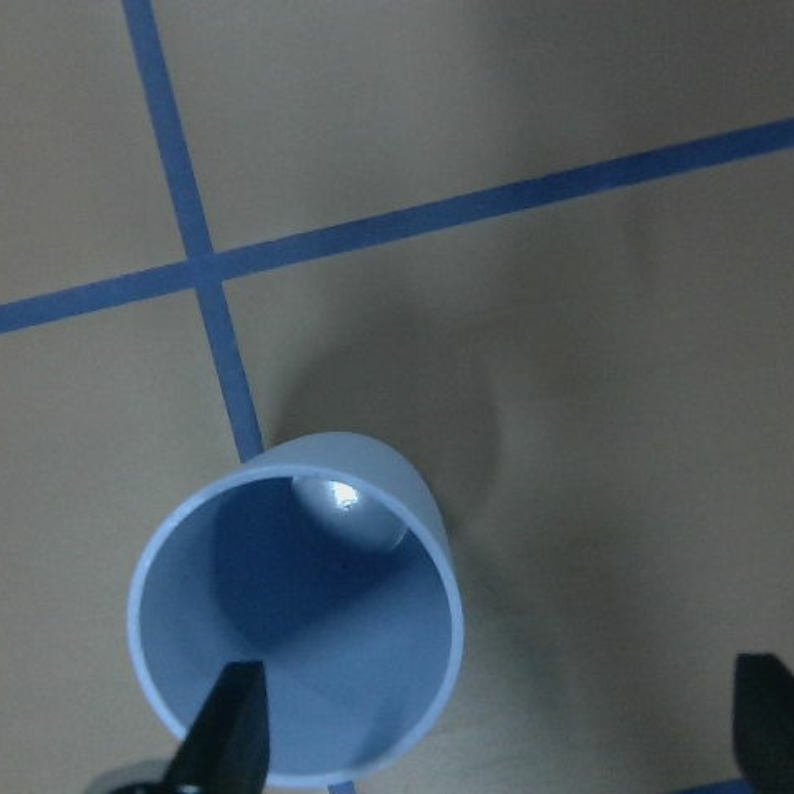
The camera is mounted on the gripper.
Prompt: The cup at [298, 614] is on the left or the right of the end effector? Tell me briefly.
Response: It's left for the cup at [298, 614].

Prompt: Is the gripper going to be short of the cup at [298, 614] even after moving 0.2 m in the direction it points? (yes/no)
Response: No.

